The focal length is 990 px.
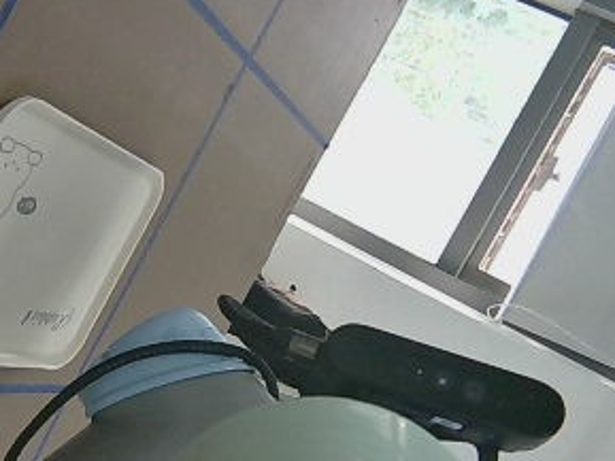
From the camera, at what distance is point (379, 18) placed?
134.4cm

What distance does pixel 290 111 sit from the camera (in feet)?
4.010

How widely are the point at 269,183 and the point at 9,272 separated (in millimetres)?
516

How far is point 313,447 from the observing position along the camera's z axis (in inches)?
8.25

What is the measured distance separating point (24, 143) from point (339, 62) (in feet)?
2.042

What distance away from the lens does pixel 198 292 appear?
123.9cm

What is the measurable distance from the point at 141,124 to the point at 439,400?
601 millimetres

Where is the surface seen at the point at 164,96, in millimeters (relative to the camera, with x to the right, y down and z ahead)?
(-132, -124, 916)

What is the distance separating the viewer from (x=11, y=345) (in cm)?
87.5

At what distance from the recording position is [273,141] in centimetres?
121.9

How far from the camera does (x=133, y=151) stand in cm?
91.2

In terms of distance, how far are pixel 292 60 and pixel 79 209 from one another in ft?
1.251

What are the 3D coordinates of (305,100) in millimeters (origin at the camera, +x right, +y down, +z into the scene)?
(-4, -161, 1251)

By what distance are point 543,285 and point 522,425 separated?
7.413ft

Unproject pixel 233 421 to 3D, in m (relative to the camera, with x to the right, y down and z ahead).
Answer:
(-0.017, 0.045, 0.228)

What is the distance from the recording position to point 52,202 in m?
0.821

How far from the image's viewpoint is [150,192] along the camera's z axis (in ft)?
3.189
